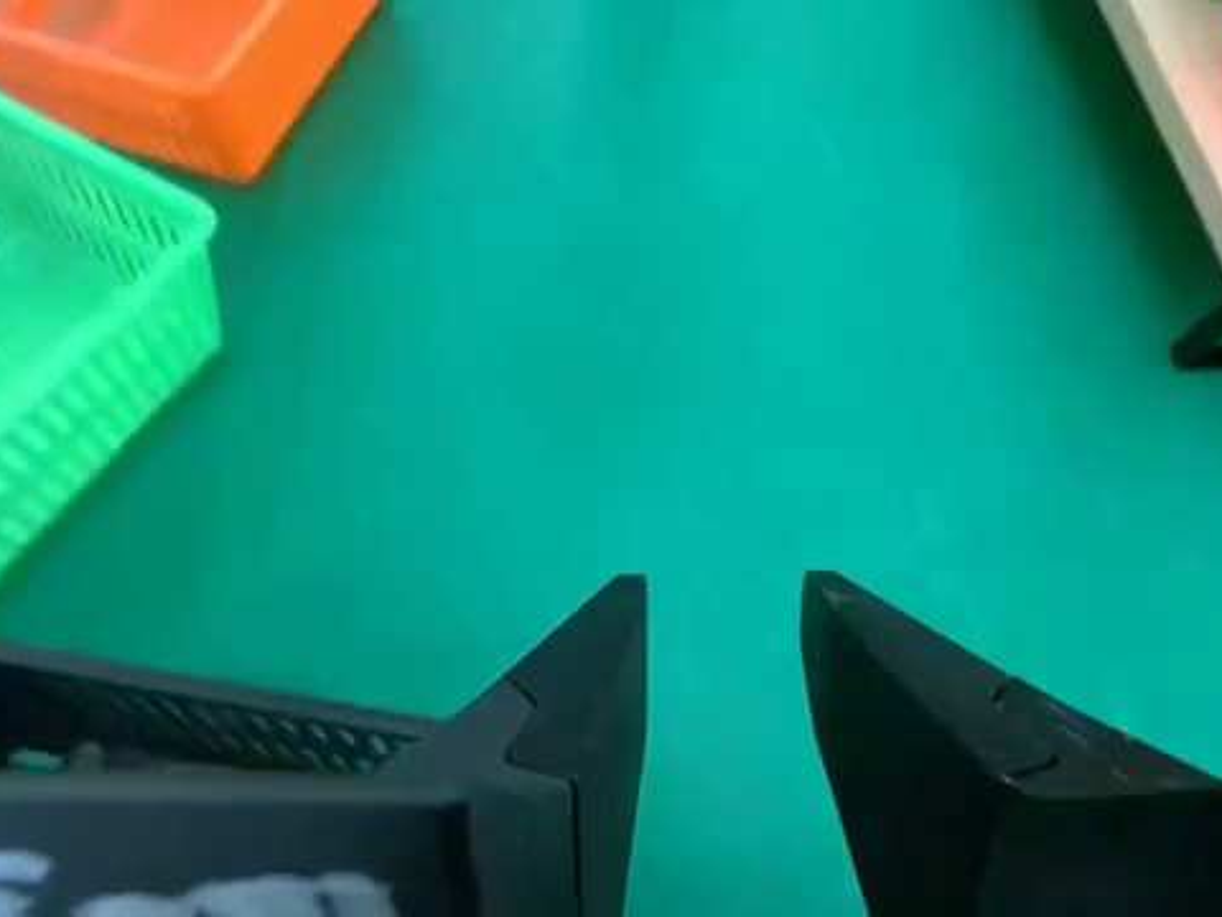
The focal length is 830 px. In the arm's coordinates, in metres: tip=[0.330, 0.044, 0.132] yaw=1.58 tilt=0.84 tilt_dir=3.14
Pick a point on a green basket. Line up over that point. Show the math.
Green basket: at (24, 319)
Going straight down, the gripper lands at: (671, 763)
Offset right in the picture ≈ -0.217 m
Offset up in the picture ≈ 0.137 m
Picture right, in the arm's axes = (cos(yaw), sin(yaw)) = (cos(1.58), sin(1.58)) = (-0.009, 1.000)
Picture up, in the arm's axes = (-sin(yaw), cos(yaw)) = (-1.000, -0.009)
Move = offset right × picture right + offset up × picture up = -0.217 × (-0.009, 1.000) + 0.137 × (-1.000, -0.009) = (-0.135, -0.218) m
Target = tip + move = (0.330, 0.044) + (-0.135, -0.218) = (0.195, -0.174) m
Length of the move = √((-0.135)² + (-0.218)²) = 0.256 m
Already lined up (within 0.02 m)? 0.256 ≥ 0.02, so no
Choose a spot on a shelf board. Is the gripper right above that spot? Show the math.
Shelf board: at (1202, 39)
Going straight down, the gripper lands at: (671, 763)
Offset right in the picture ≈ 0.207 m
Offset up in the picture ≈ 0.261 m
Picture right, in the arm's axes = (cos(yaw), sin(yaw)) = (cos(1.58), sin(1.58)) = (-0.009, 1.000)
Picture up, in the arm's axes = (-sin(yaw), cos(yaw)) = (-1.000, -0.009)
Move = offset right × picture right + offset up × picture up = 0.207 × (-0.009, 1.000) + 0.261 × (-1.000, -0.009) = (-0.263, 0.205) m
Target = tip + move = (0.330, 0.044) + (-0.263, 0.205) = (0.067, 0.249) m
Length of the move = √((-0.263)² + 0.205²) = 0.333 m
Lined up (within 0.02 m)? 0.333 ≥ 0.02, so no
